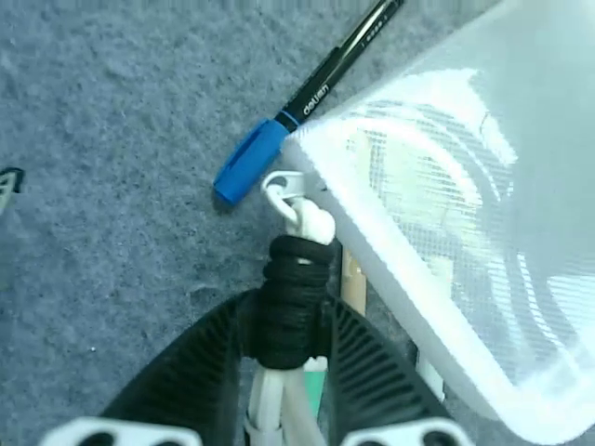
1. Estimate the true distance between the spot at [244, 214] and the spot at [417, 387]. (in centimeters)
Straight line: 11.8 centimeters.
2. Camera distance of the spot at [457, 32] (centimeters)?
18.6 centimeters.
3. What's the 3D distance the spot at [82, 39] to the spot at [92, 285] (centimeters)?
About 10.9 centimeters, straight-line.
4. Please tell me the depth of the spot at [226, 27] as seen from the camera. (in centimeters)
18.7 centimeters or so.
5. Determine whether the spot at [92, 285] is located at a distance greater than 8 centimeters from the camera.
Yes
6. The spot at [239, 145] and the spot at [417, 387]: which one is nearer to the camera?
Should be the spot at [417, 387].
